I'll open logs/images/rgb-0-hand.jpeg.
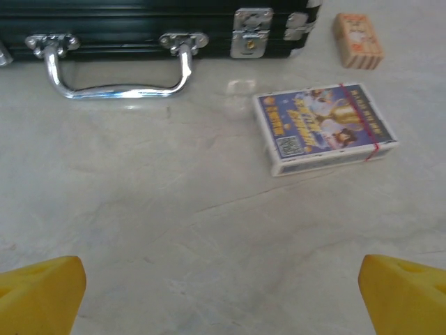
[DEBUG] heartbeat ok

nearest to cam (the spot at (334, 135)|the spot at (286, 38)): The spot at (334, 135)
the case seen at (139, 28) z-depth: 8 inches
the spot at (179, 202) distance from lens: 7 inches
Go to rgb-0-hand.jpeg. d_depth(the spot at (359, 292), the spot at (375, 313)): 3 inches
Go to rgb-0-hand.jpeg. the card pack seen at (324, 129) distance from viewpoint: 7 inches
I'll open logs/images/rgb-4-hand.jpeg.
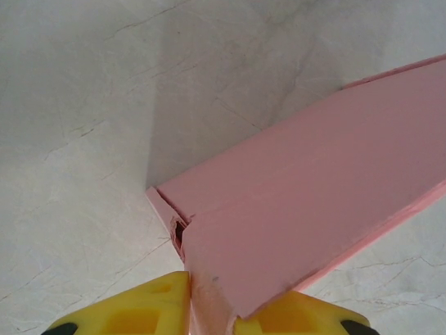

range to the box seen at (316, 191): 4 inches
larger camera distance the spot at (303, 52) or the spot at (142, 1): The spot at (303, 52)
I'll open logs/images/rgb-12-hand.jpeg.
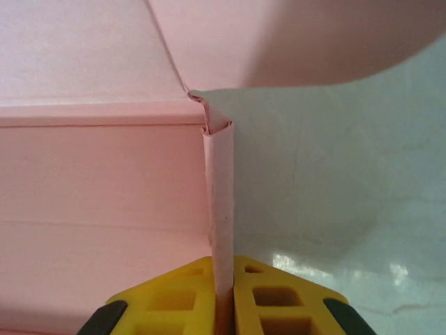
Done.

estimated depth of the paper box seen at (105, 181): 4 inches
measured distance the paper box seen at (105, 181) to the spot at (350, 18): 4 inches
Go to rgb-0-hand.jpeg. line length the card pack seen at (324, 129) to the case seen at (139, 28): 6 inches
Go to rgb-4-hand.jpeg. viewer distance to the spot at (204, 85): 8 inches
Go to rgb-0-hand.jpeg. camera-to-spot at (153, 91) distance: 8 inches
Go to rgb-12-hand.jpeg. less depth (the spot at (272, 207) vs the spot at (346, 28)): The spot at (346, 28)
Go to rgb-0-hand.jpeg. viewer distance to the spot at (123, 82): 9 inches
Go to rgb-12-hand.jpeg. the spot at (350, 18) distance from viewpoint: 3 inches
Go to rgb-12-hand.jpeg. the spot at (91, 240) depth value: 5 inches
